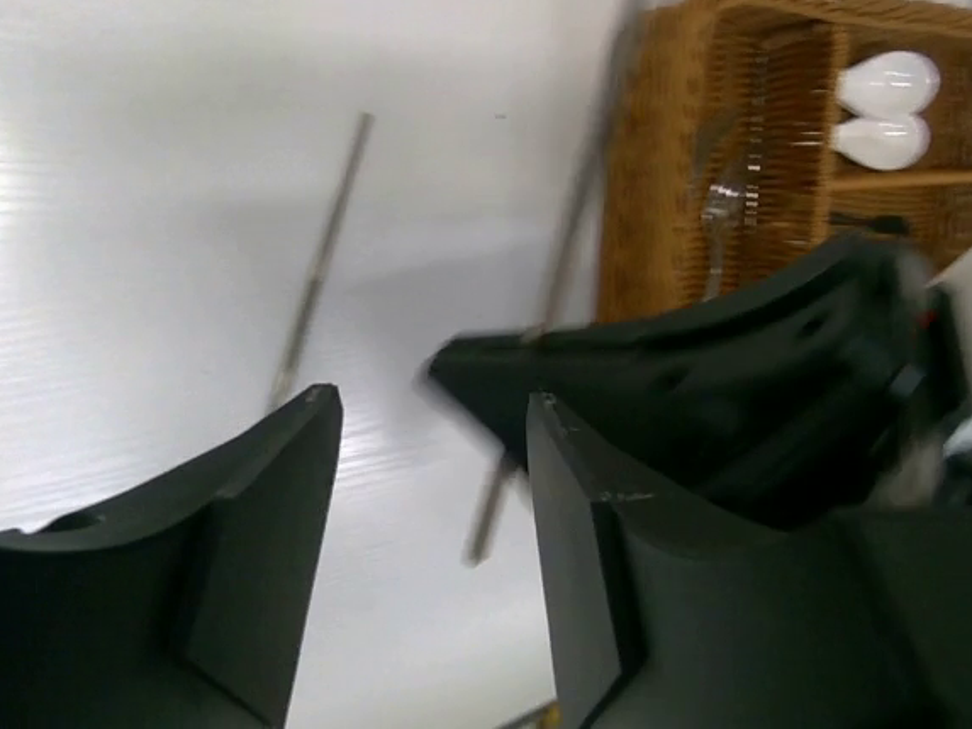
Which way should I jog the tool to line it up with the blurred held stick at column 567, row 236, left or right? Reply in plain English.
Looks like right.
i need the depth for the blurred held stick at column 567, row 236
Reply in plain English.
Approximately 35.9 centimeters.
